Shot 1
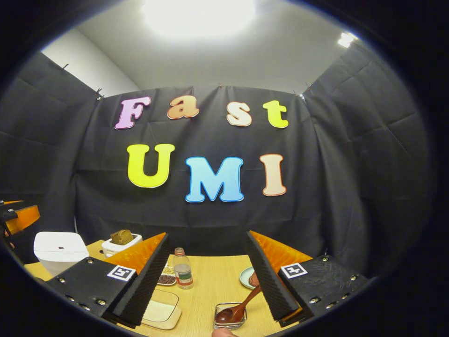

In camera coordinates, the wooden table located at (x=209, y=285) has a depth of 417 mm.
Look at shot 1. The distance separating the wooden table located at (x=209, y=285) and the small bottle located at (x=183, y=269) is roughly 169 mm.
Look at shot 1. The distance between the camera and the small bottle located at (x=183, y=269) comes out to 377 mm.
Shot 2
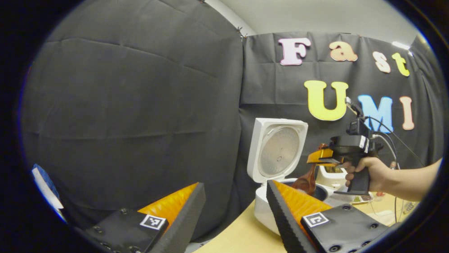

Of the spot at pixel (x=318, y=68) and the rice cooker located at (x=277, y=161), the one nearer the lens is the rice cooker located at (x=277, y=161).
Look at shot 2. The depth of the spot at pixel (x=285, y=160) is 512 mm.
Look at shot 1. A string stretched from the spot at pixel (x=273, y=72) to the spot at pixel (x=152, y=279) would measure 3034 mm.
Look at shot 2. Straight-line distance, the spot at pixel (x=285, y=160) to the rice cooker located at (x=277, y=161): 45 mm.
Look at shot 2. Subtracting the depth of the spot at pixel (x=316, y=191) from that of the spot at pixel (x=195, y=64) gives 378 mm.
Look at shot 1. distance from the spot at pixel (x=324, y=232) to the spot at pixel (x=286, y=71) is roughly 2763 mm
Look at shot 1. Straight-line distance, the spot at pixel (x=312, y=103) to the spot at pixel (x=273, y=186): 876 mm.
